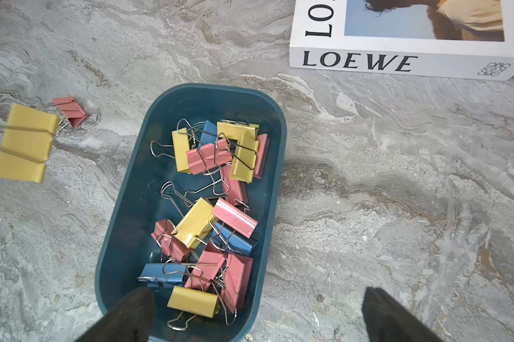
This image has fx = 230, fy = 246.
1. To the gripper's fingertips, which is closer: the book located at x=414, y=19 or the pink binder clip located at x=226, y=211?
The pink binder clip.
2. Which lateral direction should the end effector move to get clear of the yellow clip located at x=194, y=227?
Right.
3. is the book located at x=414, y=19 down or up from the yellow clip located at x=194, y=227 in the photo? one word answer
Up.
